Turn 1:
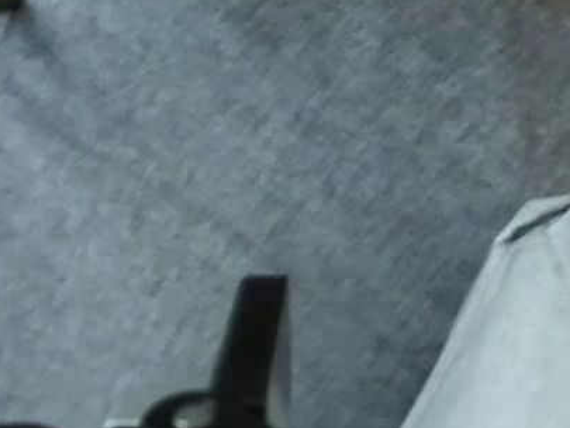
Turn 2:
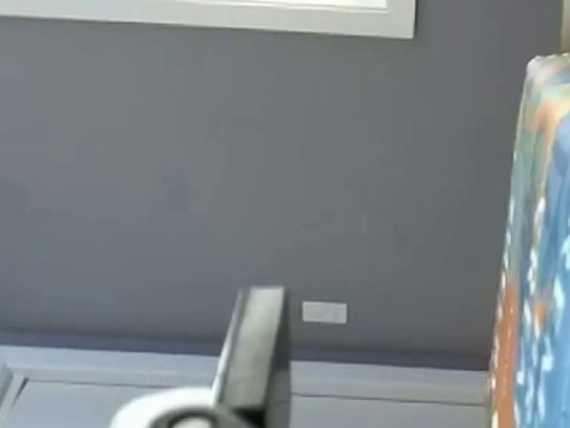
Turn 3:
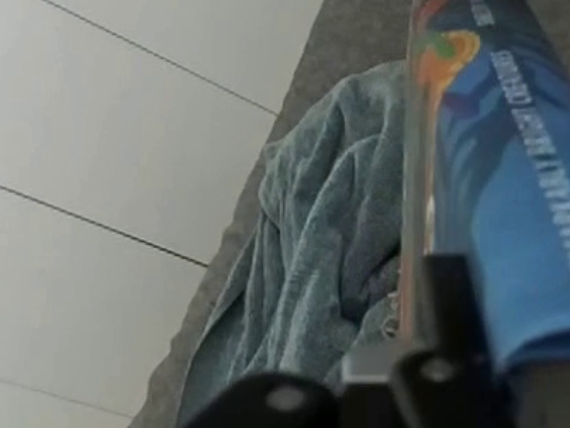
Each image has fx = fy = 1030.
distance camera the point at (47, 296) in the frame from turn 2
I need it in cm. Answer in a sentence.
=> The camera is separated from the point at (47, 296) in the frame from turn 2 by 293.7 cm.
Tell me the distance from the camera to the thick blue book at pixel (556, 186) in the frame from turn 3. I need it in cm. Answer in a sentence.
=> The thick blue book at pixel (556, 186) in the frame from turn 3 is at a depth of 16.2 cm.
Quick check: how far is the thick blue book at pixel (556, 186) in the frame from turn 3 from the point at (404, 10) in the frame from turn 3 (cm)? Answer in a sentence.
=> The distance separating the thick blue book at pixel (556, 186) in the frame from turn 3 and the point at (404, 10) in the frame from turn 3 is roughly 95.1 cm.
